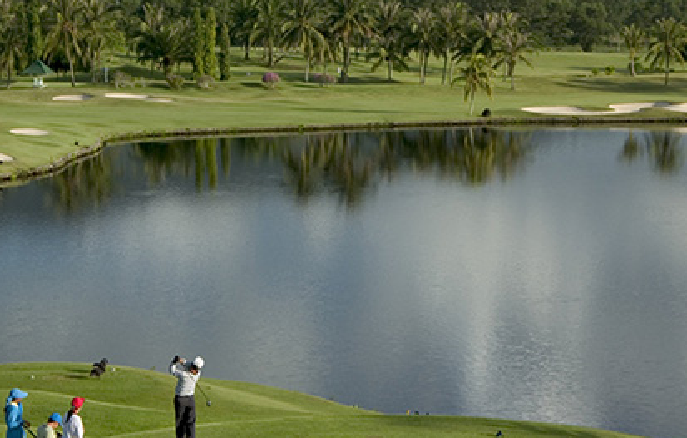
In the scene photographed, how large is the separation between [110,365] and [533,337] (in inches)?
660

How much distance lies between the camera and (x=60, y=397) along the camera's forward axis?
3512 cm

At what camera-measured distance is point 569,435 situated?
3030cm

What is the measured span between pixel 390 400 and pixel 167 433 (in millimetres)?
14761

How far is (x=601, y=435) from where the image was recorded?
101 ft

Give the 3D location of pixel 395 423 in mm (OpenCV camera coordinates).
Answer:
(1258, 4997, 30419)

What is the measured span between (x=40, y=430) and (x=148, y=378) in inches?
654

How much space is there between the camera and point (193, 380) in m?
27.9

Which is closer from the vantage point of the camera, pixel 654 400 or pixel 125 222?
pixel 654 400

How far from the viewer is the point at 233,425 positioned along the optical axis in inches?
1211

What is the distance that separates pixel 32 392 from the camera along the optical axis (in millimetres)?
36252

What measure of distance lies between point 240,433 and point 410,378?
16546 millimetres

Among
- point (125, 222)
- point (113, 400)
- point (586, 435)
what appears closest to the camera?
point (586, 435)

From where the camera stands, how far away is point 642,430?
3922cm

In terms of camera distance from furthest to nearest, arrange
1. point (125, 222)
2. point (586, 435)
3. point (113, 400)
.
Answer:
point (125, 222) > point (113, 400) > point (586, 435)

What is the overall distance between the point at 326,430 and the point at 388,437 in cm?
151

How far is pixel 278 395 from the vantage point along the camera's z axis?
1630 inches

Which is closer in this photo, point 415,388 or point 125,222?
point 415,388

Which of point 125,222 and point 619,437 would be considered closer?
point 619,437

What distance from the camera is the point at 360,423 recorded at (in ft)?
99.2

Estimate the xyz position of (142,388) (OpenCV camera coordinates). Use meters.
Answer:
(-6.13, 5.17, 38.27)

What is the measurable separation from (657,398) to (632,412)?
171 cm

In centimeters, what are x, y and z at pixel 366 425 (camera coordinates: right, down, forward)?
(56, 496, 2998)
